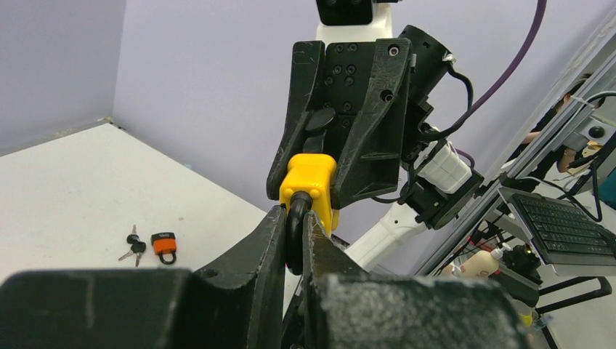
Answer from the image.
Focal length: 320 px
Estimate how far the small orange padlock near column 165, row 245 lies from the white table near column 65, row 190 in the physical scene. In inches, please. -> 10.1 inches
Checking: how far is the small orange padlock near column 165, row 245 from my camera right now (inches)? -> 25.2 inches
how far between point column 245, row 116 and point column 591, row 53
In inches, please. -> 30.3 inches
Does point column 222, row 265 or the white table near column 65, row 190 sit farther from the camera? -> the white table near column 65, row 190
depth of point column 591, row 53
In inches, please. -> 24.3 inches
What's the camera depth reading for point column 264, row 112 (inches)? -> 32.6 inches
